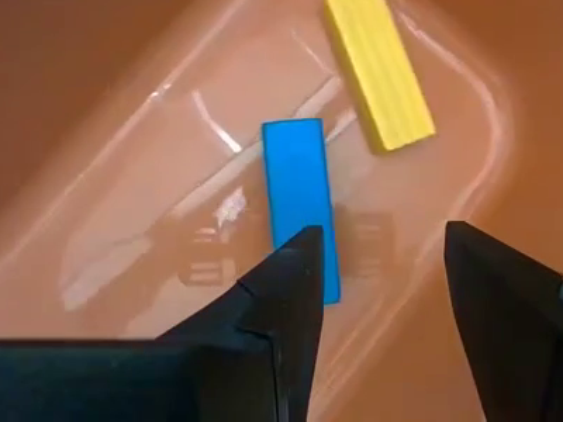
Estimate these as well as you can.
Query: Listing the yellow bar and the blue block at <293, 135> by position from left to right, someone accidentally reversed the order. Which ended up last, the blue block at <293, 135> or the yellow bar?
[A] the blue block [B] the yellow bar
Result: A
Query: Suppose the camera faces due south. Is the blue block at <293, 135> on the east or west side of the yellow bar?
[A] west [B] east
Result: B
